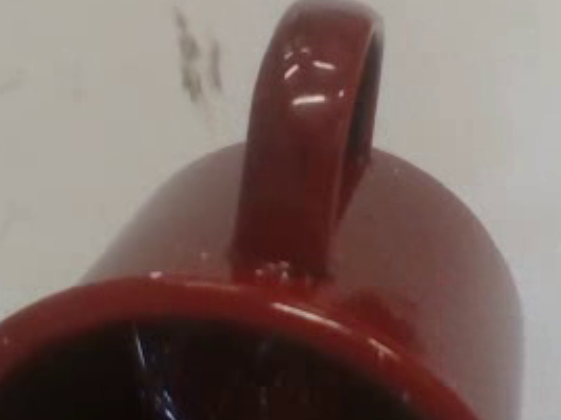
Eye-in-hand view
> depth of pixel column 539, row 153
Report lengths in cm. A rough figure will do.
33 cm
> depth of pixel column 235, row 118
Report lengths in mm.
348 mm
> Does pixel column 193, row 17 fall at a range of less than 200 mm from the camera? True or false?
false
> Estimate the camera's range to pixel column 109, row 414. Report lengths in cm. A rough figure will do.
22 cm
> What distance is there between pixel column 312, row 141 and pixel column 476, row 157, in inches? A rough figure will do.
7 in
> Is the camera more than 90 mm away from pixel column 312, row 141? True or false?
true
